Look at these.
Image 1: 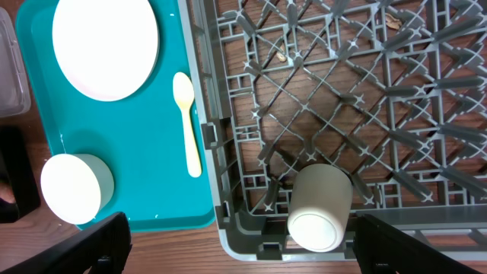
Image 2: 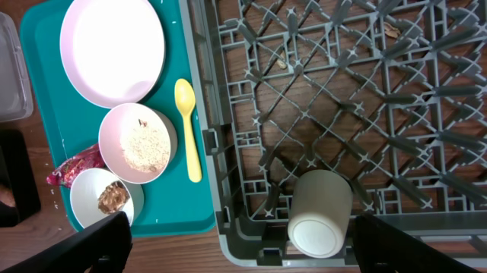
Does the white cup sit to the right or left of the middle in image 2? Right.
